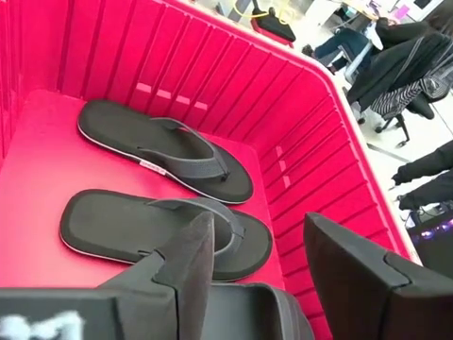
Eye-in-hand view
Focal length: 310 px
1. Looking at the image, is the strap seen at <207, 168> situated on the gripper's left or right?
For the strap seen at <207, 168>, it's left.
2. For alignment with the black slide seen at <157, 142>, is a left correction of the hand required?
yes
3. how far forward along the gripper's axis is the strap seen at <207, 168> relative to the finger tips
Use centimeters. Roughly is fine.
The strap seen at <207, 168> is 32 cm ahead.
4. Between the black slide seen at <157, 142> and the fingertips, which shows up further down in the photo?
In the photo, the fingertips appear further down.
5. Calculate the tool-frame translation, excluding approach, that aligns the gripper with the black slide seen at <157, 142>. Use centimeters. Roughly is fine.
Move 12 cm to the left and 7 cm down.
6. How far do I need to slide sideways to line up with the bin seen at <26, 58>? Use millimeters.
265 mm to the left.
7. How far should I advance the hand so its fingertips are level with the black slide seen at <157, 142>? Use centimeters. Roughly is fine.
Roughly 36 cm ahead of the tips.
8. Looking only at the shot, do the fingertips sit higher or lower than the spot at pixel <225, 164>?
In the shot, the fingertips appear lower than the spot at pixel <225, 164>.
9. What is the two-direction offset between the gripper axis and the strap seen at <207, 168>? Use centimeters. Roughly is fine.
The in-plane displacement from the gripper axis to the strap seen at <207, 168> amounts to 4 cm to the left and 10 cm down.
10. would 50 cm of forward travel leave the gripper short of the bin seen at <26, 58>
no
